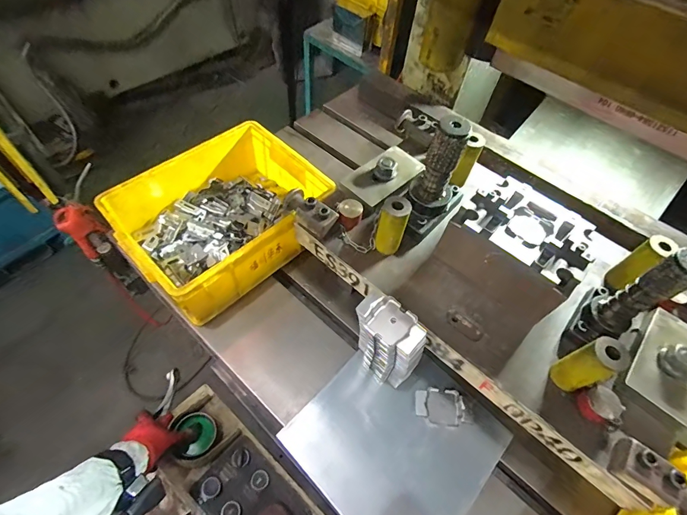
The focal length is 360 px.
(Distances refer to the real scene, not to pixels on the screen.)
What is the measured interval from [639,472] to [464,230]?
0.34 metres

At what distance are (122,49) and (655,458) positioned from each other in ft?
9.77

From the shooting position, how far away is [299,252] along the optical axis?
72.8 cm

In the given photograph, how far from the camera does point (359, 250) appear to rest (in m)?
0.58

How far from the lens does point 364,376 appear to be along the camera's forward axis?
60.5cm

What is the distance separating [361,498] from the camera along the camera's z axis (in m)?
0.53

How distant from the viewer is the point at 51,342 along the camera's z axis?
164.0 cm

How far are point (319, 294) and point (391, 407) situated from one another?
0.776 feet

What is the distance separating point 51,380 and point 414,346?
175.8 centimetres

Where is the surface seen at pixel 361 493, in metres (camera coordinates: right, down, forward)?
(0.027, 0.346, 0.529)

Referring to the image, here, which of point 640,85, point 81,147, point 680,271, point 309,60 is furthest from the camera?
point 81,147

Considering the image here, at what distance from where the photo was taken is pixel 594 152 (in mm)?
1096

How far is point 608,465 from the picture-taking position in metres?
0.44

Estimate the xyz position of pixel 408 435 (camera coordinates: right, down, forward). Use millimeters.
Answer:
(102, 280, 569)

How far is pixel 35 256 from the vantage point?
174.0 cm

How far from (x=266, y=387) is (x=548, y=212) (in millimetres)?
508

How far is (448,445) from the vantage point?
558 millimetres

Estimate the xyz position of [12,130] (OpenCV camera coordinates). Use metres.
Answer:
(-0.573, -0.218, 0.624)

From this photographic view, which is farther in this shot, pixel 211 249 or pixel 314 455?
pixel 211 249

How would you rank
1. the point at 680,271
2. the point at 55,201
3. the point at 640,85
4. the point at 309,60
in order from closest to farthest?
the point at 640,85 → the point at 680,271 → the point at 55,201 → the point at 309,60

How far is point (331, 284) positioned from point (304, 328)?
95mm

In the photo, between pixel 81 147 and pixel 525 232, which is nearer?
pixel 525 232

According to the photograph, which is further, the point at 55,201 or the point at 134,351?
the point at 134,351
